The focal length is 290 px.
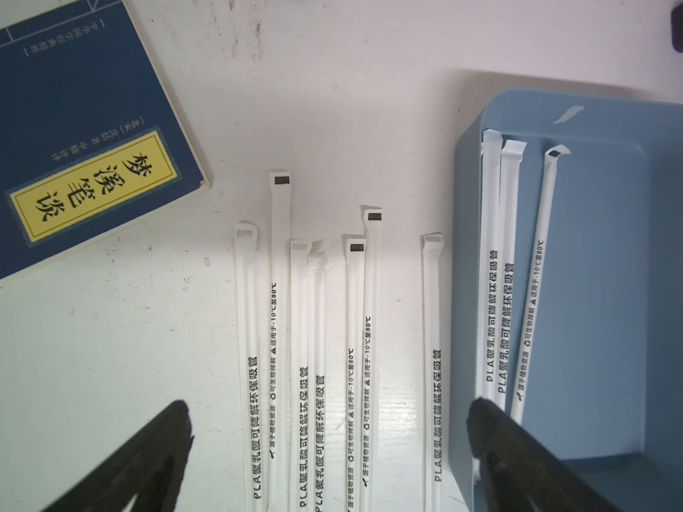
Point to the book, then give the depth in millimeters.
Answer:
[43,111], 170 millimeters

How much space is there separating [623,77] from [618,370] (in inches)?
8.73

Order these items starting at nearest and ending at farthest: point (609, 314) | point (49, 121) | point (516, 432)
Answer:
point (516, 432) < point (49, 121) < point (609, 314)

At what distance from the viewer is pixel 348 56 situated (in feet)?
0.671

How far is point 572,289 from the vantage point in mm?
227

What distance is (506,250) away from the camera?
0.705 ft

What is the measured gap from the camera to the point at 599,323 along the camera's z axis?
0.756ft

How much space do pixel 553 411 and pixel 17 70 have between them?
424 millimetres

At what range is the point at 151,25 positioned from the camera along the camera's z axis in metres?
0.186

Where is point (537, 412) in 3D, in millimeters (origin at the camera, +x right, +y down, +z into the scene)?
(150, 112, 223)

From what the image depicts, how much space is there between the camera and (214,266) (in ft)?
0.634

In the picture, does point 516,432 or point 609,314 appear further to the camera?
point 609,314

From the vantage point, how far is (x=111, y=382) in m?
0.185

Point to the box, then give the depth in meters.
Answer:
(597, 309), 0.230 meters

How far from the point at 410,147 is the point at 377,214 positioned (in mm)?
53

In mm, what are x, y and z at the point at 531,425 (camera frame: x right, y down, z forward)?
(145, 121, 223)

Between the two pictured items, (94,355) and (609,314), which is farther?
(609,314)

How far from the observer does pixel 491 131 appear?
21.4cm

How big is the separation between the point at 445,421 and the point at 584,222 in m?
0.180
